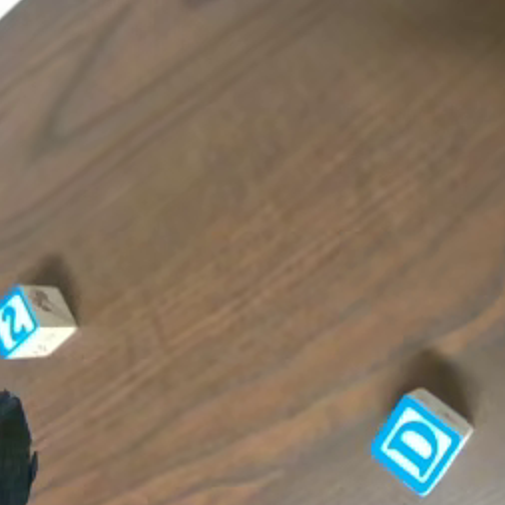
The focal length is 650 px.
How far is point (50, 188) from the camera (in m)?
0.397
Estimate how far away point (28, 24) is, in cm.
42.6
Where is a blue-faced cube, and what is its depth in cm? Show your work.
Location: (426, 434)
Edges: (387, 419), (452, 463)
Span in pixels = √((452 - 387)² + (463 - 419)²) = 78 px
Physical span ≈ 3.1 cm
Depth = focal length × physical span / span in pixels = 650 × 3.1 / 78 = 25.8 cm
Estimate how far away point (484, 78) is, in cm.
31.1
